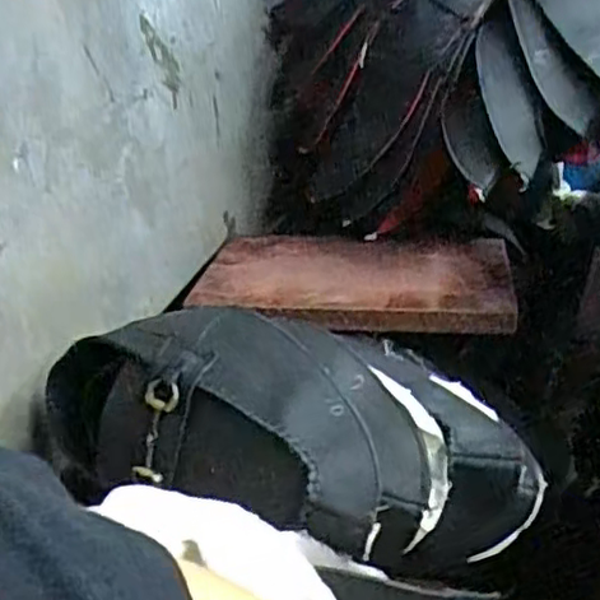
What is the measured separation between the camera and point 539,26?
68.0 centimetres

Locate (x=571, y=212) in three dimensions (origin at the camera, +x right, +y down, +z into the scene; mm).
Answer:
(295, -95, 857)

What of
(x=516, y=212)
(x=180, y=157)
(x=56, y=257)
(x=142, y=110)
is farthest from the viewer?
(x=516, y=212)

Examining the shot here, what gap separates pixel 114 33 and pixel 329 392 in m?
0.336

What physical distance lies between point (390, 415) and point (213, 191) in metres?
0.390

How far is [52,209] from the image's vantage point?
62.4 cm

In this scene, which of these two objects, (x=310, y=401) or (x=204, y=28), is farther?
(x=204, y=28)

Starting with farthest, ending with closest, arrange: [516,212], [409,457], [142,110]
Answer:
[516,212], [142,110], [409,457]

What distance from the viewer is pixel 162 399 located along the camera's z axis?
1.703ft

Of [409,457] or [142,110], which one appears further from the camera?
[142,110]

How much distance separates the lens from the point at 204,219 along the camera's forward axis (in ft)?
2.643

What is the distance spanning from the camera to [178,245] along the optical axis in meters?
0.769

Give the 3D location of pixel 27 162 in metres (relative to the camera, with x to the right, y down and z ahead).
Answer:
(-0.193, -0.098, 0.584)

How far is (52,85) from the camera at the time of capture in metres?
0.609

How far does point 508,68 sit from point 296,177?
10.10 inches

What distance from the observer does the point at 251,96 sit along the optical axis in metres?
0.839

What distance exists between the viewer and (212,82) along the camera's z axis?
2.584 ft

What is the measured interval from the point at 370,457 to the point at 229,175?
1.443 feet

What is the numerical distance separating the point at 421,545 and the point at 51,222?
1.183ft

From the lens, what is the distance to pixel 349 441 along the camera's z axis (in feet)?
1.581

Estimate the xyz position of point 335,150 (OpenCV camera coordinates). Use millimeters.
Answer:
(36, -152, 819)

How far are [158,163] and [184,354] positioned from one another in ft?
0.866

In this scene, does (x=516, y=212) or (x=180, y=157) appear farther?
(x=516, y=212)
